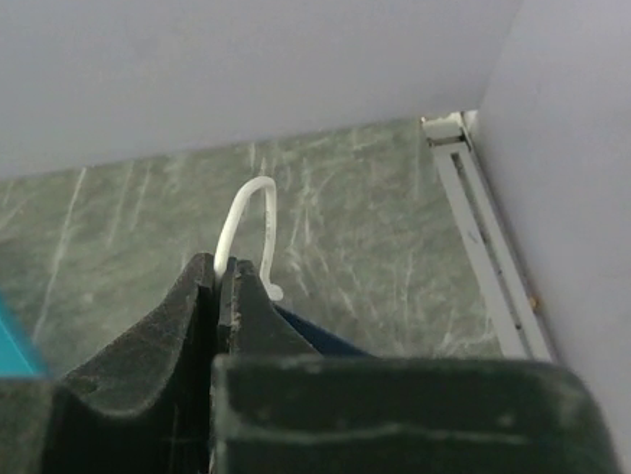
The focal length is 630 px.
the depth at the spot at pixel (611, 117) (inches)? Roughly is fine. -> Approx. 17in
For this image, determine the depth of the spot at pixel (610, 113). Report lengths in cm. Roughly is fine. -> Approx. 43cm
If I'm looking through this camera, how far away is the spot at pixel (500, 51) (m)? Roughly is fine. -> Approx. 0.56m
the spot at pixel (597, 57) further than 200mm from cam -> Yes
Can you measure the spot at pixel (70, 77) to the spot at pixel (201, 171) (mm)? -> Approx. 150mm
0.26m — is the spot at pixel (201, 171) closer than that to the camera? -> No
